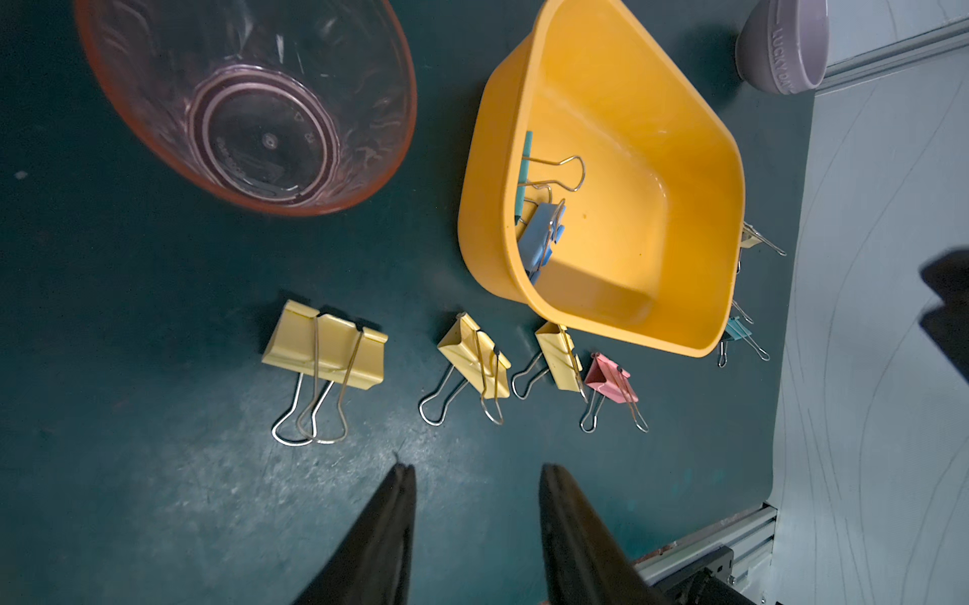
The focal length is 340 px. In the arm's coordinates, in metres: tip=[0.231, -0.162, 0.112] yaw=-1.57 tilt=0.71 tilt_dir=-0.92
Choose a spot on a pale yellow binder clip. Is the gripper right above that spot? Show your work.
Pale yellow binder clip: at (311, 337)
Where the gripper would land: (367, 383)
Offset right in the image ≈ -0.029 m
Offset up in the image ≈ 0.029 m
Image right, in the arm's axes = (cos(yaw), sin(yaw)) = (cos(-1.57), sin(-1.57)) = (0.001, -1.000)
Image up, in the arm's axes = (-sin(yaw), cos(yaw)) = (1.000, 0.001)
Move = offset right × image right + offset up × image up = -0.029 × (0.001, -1.000) + 0.029 × (1.000, 0.001) = (0.029, 0.029) m
Goal = tip + move = (0.231, -0.162) + (0.029, 0.029) = (0.260, -0.133) m
Distance to move = √(0.029² + 0.029²) = 0.041 m
Lined up (within 0.02 m)? 0.041 ≥ 0.02, so no
